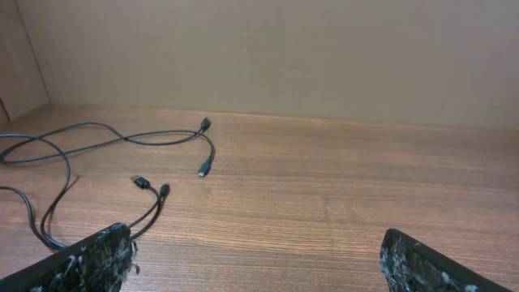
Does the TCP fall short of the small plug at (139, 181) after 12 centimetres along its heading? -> yes
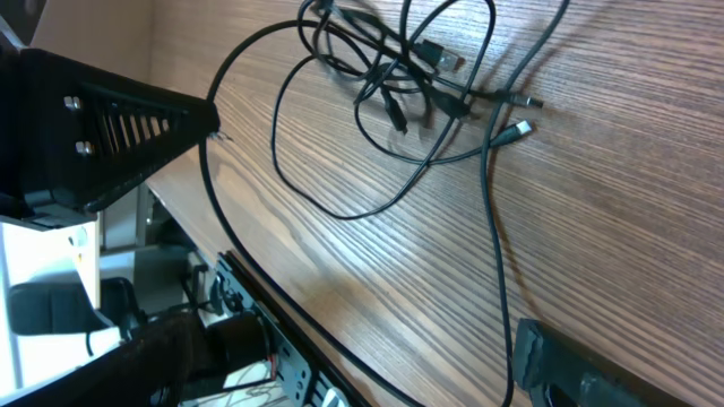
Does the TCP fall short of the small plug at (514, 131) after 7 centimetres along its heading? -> yes
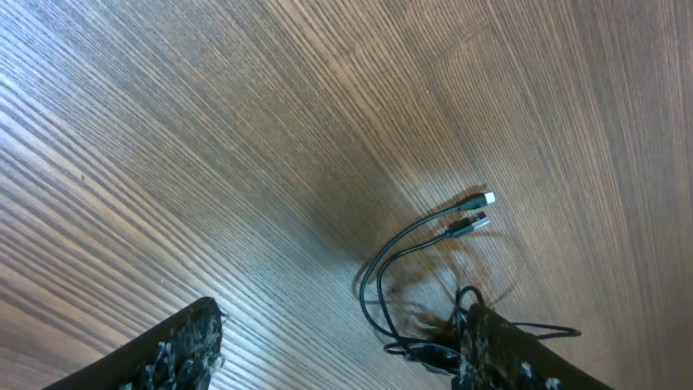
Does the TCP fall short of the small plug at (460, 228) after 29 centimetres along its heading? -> no
